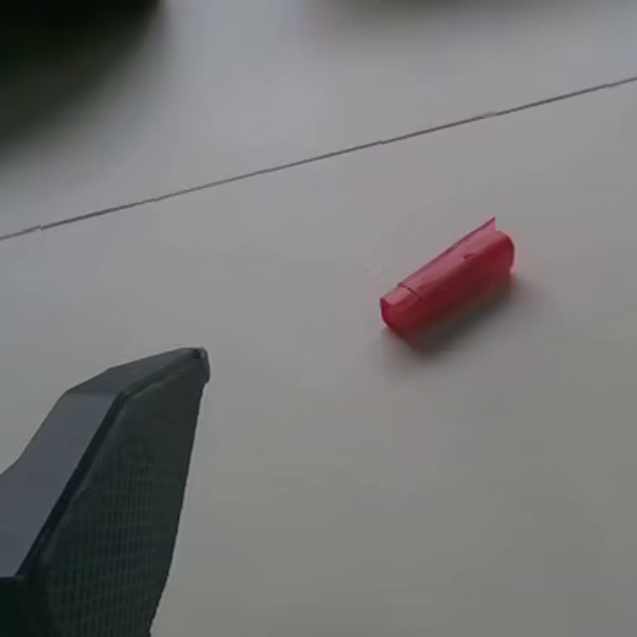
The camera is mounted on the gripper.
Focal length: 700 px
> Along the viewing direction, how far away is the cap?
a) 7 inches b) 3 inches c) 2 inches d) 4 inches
a) 7 inches
